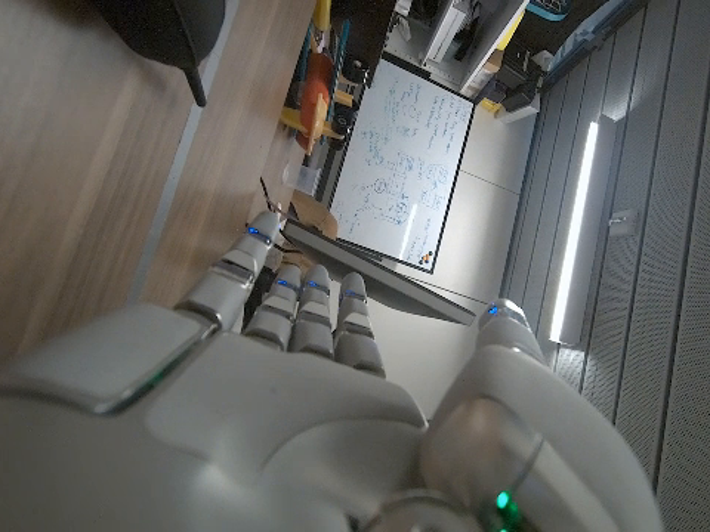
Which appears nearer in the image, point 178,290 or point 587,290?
point 178,290

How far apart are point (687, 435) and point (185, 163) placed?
66.73 inches

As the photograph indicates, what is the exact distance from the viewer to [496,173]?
2387mm

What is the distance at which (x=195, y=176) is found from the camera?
30.7 cm

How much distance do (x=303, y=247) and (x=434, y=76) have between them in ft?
6.590

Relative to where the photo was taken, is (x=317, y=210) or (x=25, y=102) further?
(x=317, y=210)

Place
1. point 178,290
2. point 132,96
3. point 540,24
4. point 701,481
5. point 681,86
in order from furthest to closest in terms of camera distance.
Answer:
1. point 540,24
2. point 681,86
3. point 701,481
4. point 178,290
5. point 132,96

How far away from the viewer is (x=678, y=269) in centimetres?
125.3

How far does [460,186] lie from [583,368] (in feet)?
4.417

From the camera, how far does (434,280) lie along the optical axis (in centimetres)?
234.1

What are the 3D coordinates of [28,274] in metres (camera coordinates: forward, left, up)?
(0.162, 0.147, -0.004)

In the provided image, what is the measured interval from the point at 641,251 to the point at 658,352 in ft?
1.427

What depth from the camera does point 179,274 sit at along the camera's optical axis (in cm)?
33.2

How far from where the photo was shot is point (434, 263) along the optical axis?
2133 millimetres

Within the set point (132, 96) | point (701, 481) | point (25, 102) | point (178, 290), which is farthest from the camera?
point (701, 481)

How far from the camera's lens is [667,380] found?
1.190 metres

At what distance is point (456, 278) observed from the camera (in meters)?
2.361

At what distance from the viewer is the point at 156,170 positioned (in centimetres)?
24.1

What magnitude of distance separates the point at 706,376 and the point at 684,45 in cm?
142.0

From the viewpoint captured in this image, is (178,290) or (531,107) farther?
(531,107)

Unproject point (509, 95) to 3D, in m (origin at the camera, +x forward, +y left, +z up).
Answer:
(2.093, -1.017, 1.031)

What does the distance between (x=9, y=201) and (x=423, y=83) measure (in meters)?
2.158

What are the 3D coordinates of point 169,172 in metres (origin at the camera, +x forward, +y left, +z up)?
(0.260, 0.138, 0.065)
